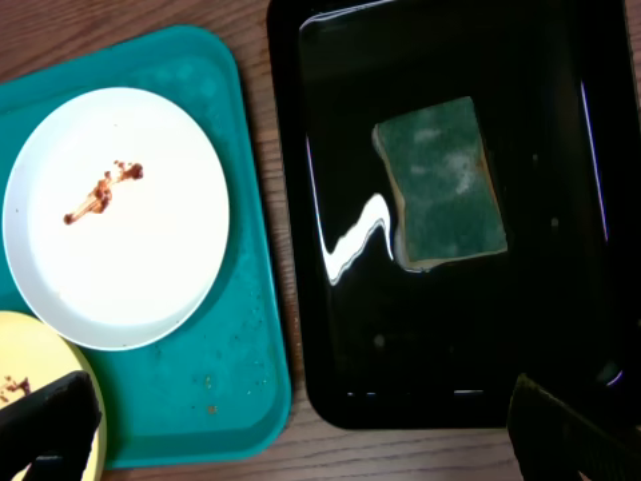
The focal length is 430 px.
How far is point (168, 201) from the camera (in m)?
0.317
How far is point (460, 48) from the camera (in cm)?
26.8
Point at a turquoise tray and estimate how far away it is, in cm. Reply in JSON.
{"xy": [238, 333], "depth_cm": 30.5}
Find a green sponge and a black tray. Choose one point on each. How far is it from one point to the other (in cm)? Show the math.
Green sponge: pixel (441, 181), depth ≈ 26.7 cm
Black tray: pixel (545, 333), depth ≈ 25.3 cm
Difference in the image plane ≈ 10.7 cm
Depth difference = 26.7 − 25.3 = 1.4 cm
Total distance = √(difference in the image plane² + depth difference²) = √(10.7² + 1.4²) = 10.8 cm
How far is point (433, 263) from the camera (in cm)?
27.0
